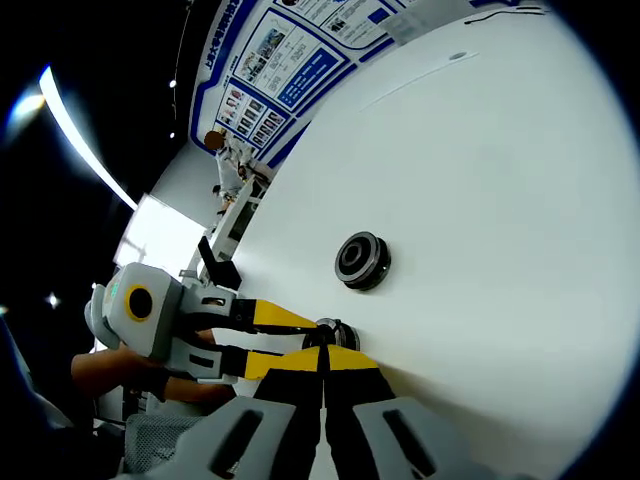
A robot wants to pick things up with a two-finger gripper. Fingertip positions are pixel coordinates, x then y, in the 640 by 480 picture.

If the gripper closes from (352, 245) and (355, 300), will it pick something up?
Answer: Yes

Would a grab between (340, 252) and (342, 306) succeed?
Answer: No

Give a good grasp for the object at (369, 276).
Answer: [[341, 299], [389, 227]]

